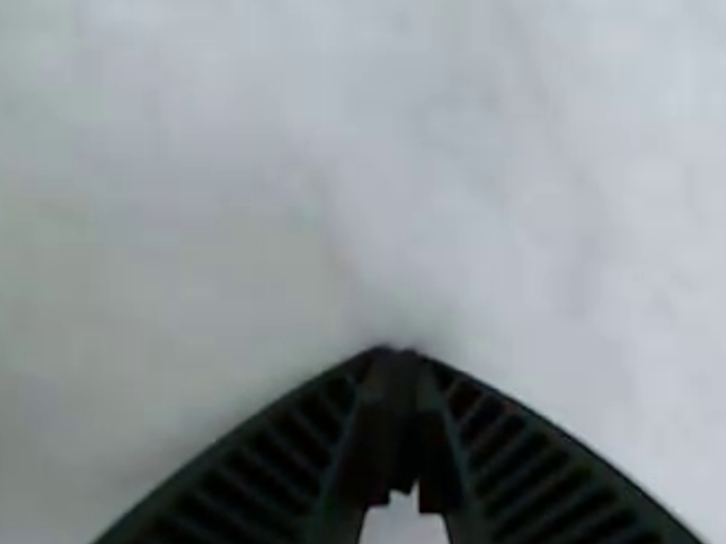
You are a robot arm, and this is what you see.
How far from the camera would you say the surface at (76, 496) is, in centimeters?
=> Depth: 14 cm.
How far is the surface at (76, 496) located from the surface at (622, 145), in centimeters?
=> Straight line: 8 cm.
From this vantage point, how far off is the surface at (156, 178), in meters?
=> It's 0.12 m away.
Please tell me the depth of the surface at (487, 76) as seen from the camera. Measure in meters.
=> Somewhere near 0.11 m.
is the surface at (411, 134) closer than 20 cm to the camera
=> yes
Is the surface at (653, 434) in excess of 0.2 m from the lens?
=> no
